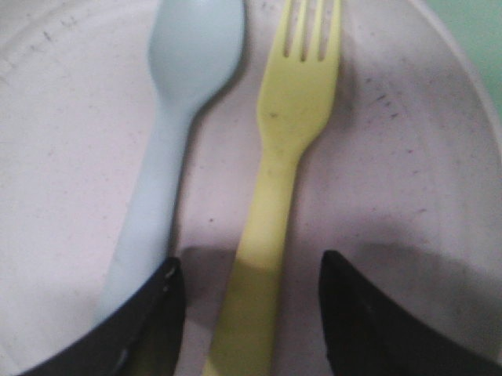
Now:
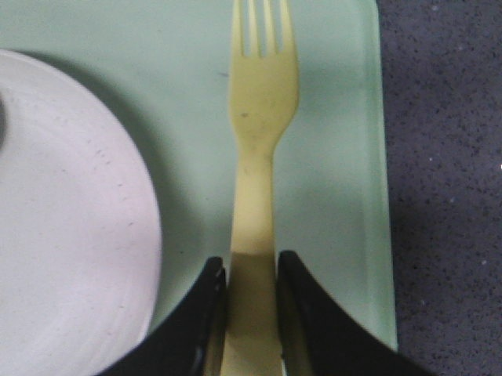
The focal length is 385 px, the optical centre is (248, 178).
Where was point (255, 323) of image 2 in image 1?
moved
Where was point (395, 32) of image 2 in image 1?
out of view
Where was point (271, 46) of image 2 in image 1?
moved
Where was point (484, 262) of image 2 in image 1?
out of view
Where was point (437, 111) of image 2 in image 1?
out of view
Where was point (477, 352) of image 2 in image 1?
out of view
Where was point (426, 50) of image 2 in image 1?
out of view
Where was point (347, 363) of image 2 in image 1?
on the gripper
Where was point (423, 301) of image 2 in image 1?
out of view
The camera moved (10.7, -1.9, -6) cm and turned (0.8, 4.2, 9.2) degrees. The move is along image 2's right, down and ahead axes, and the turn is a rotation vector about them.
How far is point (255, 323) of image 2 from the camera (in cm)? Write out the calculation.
Match in image 1: it moved, so can't triangulate
Estimated depth: about 9.9 cm
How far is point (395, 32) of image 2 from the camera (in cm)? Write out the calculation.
Match in image 1: out of view, so can't triangulate
Estimated depth: about 22.4 cm
